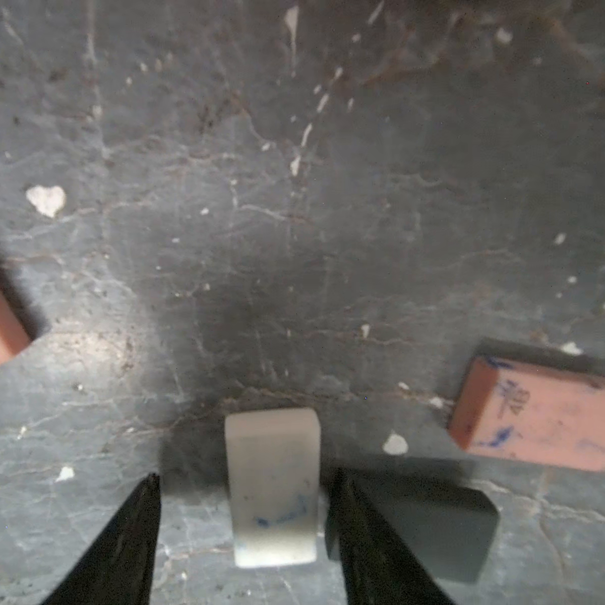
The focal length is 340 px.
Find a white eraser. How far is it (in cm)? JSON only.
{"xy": [272, 437], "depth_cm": 9.0}
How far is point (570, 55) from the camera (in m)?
0.077
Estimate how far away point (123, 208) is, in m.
0.080
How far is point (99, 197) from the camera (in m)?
0.079
